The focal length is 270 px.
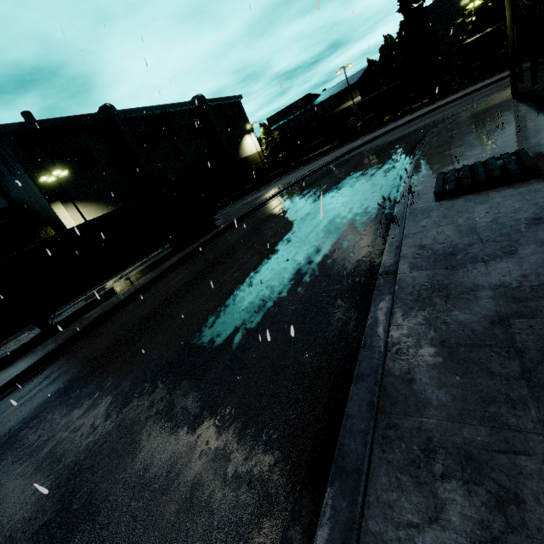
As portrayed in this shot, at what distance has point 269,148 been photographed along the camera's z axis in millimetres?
54688

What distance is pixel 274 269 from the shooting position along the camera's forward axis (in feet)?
27.6

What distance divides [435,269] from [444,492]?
333 centimetres

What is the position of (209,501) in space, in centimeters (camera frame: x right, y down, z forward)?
(-69, 256, 302)

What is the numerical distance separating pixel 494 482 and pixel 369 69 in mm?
68694

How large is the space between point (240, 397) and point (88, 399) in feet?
13.9

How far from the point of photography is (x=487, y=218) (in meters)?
5.22

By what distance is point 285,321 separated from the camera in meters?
5.57

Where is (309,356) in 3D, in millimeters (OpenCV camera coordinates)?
(608, 1359, 4371)

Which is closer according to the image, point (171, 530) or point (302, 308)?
point (171, 530)

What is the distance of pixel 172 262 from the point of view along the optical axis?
1527 cm

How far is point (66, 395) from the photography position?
6.83 meters

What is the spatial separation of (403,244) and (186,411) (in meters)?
5.23

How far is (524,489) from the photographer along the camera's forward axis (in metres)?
1.91

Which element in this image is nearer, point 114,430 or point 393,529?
point 393,529

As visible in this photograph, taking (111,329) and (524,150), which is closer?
(524,150)

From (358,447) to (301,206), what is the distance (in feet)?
44.0

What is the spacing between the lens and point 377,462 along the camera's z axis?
2.42 m

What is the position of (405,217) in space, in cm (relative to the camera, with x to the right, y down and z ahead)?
(338, -139, 691)

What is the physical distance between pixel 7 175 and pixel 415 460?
43.7 meters

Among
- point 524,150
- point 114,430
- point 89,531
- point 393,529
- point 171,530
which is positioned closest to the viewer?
point 393,529

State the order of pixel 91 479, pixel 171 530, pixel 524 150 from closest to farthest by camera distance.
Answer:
pixel 171 530 < pixel 91 479 < pixel 524 150

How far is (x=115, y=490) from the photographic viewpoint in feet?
12.1
